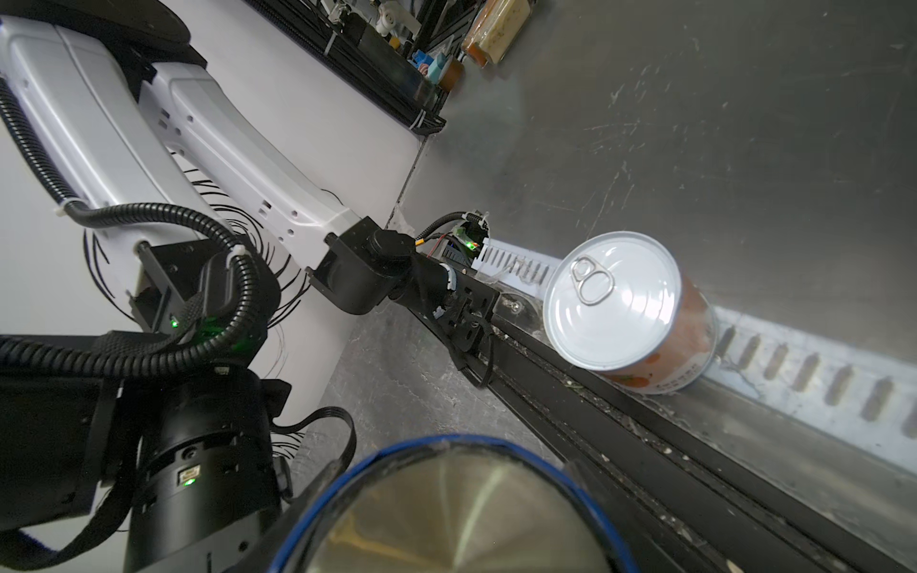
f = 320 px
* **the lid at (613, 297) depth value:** 0.178 m
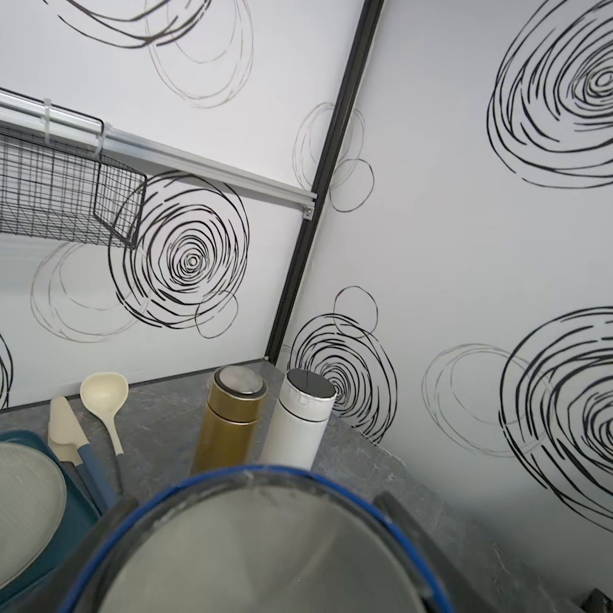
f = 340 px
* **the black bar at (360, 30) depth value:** 0.752 m
